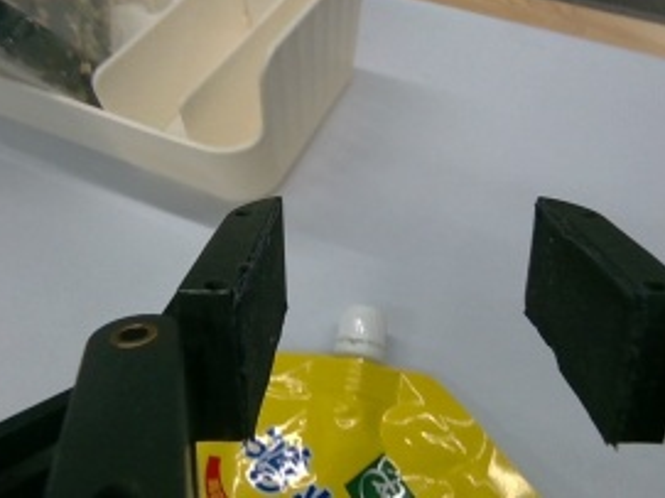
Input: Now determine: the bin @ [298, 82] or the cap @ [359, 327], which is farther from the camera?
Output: I'd go with the bin.
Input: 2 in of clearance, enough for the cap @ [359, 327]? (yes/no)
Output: Yes.
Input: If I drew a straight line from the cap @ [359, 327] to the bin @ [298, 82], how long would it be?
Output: Straight line: 0.113 m.
